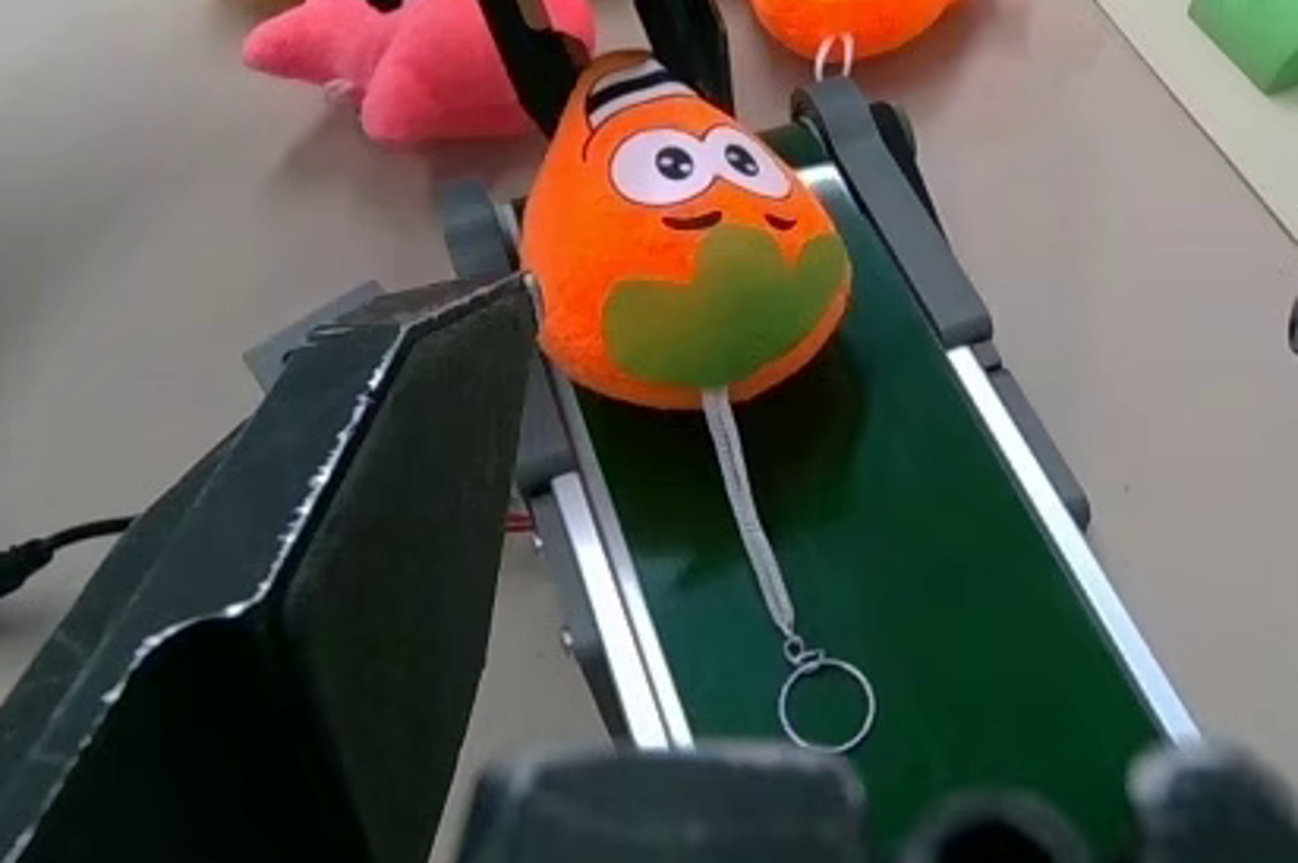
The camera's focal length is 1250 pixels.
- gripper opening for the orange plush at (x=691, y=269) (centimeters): 6.3
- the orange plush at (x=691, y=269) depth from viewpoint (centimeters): 21.8
